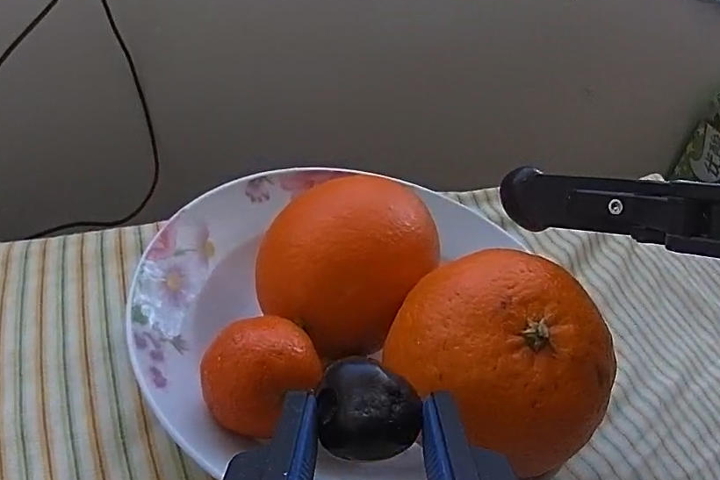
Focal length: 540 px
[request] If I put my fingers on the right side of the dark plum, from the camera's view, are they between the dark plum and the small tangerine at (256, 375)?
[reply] no
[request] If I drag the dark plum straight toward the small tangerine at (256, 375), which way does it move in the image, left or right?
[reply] left
